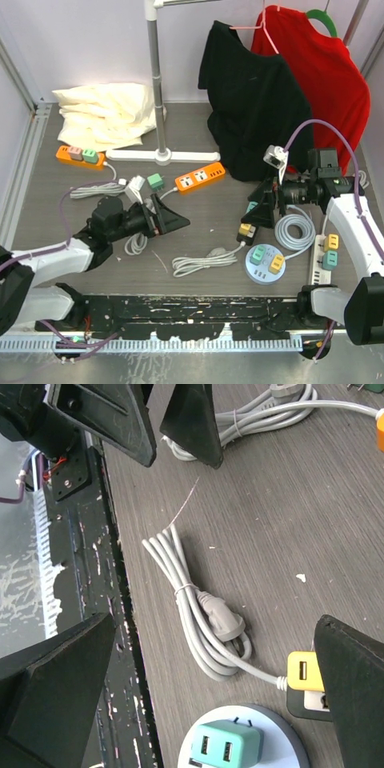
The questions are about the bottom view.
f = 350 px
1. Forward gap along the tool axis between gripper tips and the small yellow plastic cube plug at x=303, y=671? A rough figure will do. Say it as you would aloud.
two centimetres
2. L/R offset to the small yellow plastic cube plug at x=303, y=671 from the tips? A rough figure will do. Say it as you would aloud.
six centimetres right
